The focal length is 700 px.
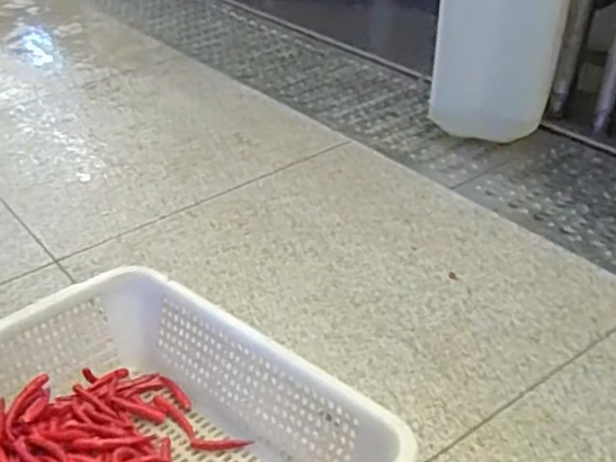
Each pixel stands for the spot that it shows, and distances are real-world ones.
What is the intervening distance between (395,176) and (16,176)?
25.78 inches

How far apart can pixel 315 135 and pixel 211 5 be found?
767 millimetres

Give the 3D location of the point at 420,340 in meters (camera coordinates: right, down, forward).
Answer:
(0.138, 0.139, 0.878)

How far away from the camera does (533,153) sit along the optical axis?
1228mm

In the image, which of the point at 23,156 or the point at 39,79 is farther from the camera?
the point at 39,79

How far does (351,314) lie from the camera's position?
2.997ft

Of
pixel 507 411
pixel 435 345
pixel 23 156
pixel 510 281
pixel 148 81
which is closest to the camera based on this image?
pixel 507 411

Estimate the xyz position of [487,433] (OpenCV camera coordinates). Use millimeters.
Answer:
(191, 220, 759)

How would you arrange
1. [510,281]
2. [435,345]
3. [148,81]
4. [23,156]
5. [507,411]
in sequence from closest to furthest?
[507,411] < [435,345] < [510,281] < [23,156] < [148,81]

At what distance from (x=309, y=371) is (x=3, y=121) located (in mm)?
1008

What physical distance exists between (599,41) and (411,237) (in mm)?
519

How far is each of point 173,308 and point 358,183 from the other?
18.72 inches

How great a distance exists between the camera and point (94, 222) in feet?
3.58

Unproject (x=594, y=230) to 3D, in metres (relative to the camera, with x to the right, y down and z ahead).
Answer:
(0.416, 0.004, 1.075)

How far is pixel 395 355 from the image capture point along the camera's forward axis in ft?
2.80

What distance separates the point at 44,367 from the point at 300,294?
1.156ft

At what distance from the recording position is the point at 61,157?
4.114ft

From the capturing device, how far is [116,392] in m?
0.78

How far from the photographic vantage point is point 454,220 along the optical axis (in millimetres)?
1085

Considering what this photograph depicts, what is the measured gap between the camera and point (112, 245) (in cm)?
103.9

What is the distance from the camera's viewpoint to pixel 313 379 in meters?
0.67

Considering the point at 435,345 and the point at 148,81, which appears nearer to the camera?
the point at 435,345

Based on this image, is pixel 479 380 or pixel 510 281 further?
pixel 510 281
